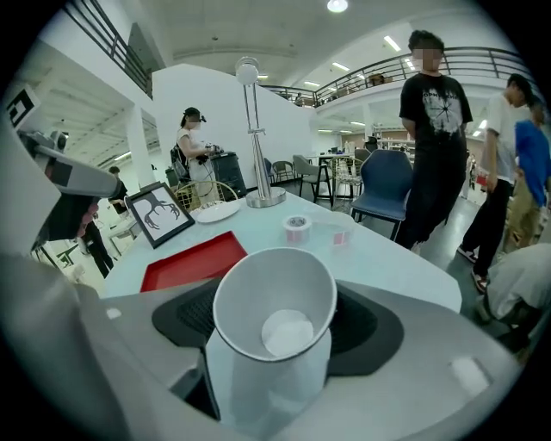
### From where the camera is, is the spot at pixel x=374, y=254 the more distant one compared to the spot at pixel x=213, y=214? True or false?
False.

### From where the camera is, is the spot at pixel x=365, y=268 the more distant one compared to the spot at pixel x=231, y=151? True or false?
False.

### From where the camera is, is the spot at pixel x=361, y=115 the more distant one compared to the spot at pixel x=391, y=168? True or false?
True.

